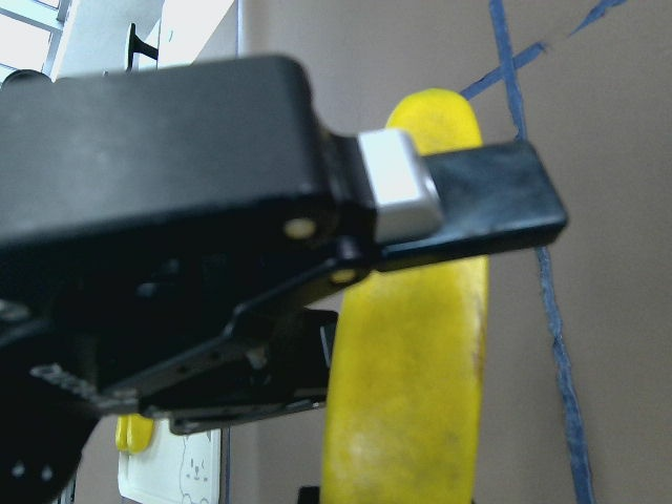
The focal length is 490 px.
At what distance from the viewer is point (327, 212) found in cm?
7.5

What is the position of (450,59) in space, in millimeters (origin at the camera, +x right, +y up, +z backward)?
(82, 138, -350)

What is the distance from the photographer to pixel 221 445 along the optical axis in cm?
54.6

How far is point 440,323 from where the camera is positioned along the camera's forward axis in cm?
11.7

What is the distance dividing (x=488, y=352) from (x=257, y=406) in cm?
17.2

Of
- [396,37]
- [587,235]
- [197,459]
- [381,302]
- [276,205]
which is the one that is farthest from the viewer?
[197,459]

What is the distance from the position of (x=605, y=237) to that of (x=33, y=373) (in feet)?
0.809

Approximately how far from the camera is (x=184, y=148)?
72mm

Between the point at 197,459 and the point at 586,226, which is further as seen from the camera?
the point at 197,459

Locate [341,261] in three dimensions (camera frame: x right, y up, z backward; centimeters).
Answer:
(0.1, -0.2, -8.9)

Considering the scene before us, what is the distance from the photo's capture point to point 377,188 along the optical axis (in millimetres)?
85

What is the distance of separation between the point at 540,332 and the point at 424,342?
0.175 m

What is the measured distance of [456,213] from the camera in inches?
3.64

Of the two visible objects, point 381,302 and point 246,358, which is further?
point 246,358

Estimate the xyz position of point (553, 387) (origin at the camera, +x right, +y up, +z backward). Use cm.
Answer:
(11.3, -7.2, -25.4)

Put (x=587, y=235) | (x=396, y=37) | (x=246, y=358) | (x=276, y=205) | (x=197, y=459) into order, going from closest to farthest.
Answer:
1. (x=276, y=205)
2. (x=246, y=358)
3. (x=587, y=235)
4. (x=396, y=37)
5. (x=197, y=459)

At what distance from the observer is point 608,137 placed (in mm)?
251

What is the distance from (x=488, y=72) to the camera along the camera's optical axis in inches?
12.62

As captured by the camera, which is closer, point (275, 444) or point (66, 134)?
point (66, 134)

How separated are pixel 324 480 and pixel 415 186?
2.86 inches

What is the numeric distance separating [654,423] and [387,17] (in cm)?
35.9

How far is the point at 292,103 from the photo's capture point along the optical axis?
7.7cm

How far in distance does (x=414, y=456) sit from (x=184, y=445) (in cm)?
59.7
